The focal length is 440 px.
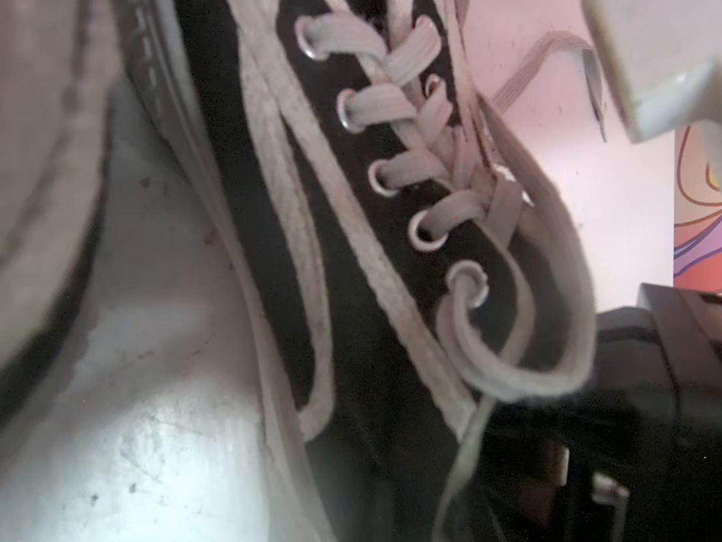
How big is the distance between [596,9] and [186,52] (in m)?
0.078

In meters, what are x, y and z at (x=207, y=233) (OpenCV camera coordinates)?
(-0.040, -0.010, 0.124)

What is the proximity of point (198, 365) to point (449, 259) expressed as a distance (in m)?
0.076

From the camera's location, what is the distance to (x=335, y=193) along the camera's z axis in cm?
8.9

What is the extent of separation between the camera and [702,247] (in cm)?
48.1

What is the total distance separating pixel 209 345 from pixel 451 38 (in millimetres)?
100

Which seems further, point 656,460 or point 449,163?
point 449,163

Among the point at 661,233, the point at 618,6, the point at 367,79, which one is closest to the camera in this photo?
the point at 618,6

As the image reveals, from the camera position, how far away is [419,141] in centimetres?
9.7

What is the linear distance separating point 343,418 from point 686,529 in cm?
6.8

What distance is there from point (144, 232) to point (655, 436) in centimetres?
11.8

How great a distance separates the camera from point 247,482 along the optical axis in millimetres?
142

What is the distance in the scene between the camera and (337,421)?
0.324 feet

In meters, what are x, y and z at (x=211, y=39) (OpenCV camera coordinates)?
(-0.028, -0.041, 0.084)

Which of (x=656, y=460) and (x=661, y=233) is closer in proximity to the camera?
(x=656, y=460)

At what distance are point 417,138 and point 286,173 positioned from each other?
0.030 metres

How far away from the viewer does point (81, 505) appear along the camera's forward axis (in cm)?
11.4

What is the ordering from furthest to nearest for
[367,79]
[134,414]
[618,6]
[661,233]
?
[661,233]
[134,414]
[367,79]
[618,6]

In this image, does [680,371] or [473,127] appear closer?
[680,371]

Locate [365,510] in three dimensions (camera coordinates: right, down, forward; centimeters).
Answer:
(0.2, 3.9, 8.1)

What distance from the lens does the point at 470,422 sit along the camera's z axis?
0.273 feet

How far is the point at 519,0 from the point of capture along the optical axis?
21.1cm

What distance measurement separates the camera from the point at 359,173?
0.297 ft
